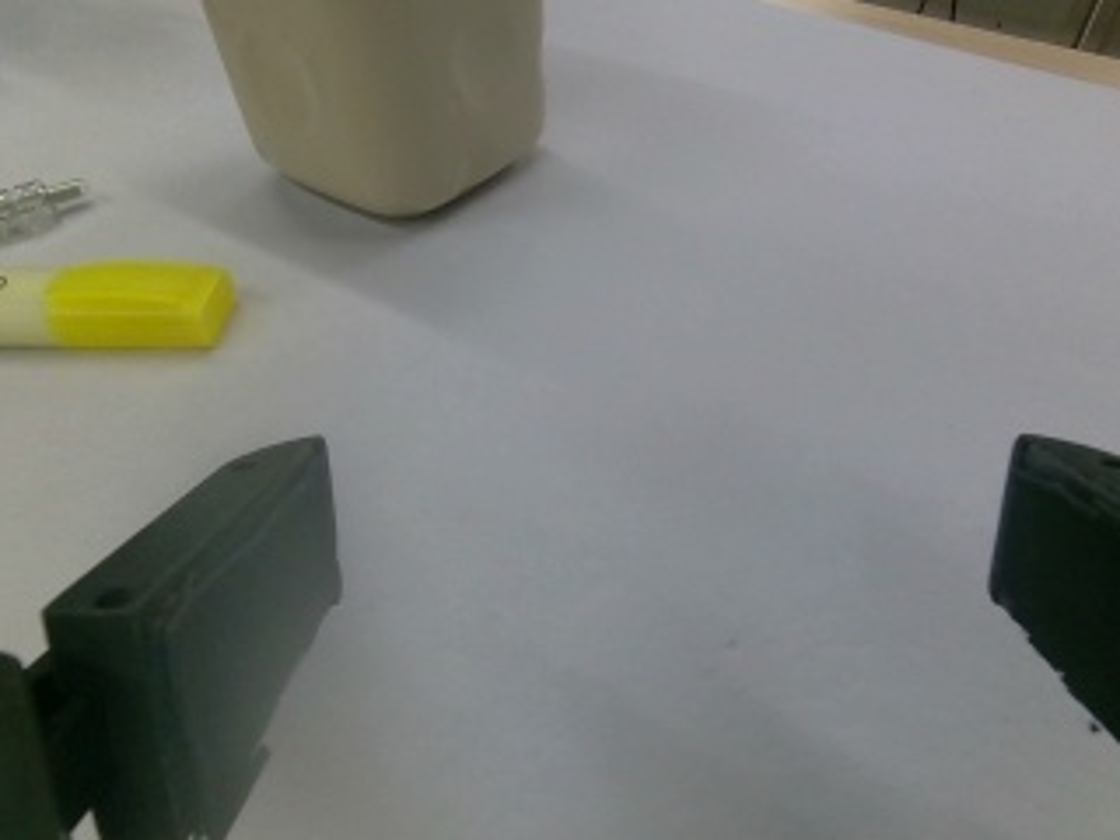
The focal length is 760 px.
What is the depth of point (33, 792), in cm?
5.4
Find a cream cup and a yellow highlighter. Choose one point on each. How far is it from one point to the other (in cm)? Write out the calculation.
Cream cup: at (383, 96), depth ≈ 20.6 cm
Yellow highlighter: at (43, 302), depth ≈ 19.1 cm
Offset across the image ≈ 10.0 cm
Depth offset = 20.6 − 19.1 = 1.5 cm
Straight-line distance = √(offset across the image² + depth offset²) = √(10.0² + 1.5²) = 10.1 cm
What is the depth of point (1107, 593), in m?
0.077
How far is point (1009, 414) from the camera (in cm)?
18.2
